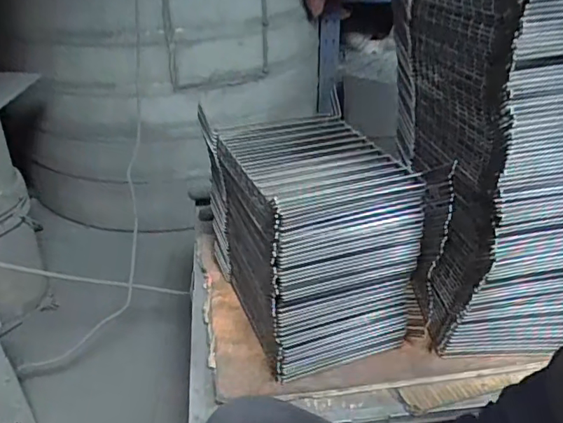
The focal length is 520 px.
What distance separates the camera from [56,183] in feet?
5.685

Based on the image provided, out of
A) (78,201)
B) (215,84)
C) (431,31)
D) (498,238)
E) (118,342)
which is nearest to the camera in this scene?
(498,238)

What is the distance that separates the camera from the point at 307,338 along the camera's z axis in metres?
0.659

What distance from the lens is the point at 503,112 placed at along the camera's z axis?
0.574 meters

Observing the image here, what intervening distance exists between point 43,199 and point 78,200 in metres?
0.173

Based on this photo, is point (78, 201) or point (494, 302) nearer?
point (494, 302)

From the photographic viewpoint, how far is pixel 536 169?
60.0cm

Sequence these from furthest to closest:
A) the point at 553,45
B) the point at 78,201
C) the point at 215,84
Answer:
the point at 78,201, the point at 215,84, the point at 553,45

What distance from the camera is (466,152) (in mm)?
667

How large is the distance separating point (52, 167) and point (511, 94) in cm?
161.0

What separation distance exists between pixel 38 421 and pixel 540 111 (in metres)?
1.093

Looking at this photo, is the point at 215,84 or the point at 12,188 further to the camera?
the point at 215,84

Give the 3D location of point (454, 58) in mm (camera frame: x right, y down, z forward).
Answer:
(225, -199, 675)

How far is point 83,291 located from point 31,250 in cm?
18.9

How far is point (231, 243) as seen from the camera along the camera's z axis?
778 mm

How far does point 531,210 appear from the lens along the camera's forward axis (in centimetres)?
61.9

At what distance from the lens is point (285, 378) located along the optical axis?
66.8 centimetres

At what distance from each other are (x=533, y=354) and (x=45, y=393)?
95.7 centimetres

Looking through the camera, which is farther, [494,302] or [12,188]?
[12,188]

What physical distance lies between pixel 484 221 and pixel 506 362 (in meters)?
0.211

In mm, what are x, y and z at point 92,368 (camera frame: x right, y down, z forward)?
(-425, 353, 1165)

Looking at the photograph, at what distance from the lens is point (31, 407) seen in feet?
3.547

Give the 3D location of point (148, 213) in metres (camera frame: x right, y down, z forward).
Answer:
(-0.430, 0.006, 1.671)
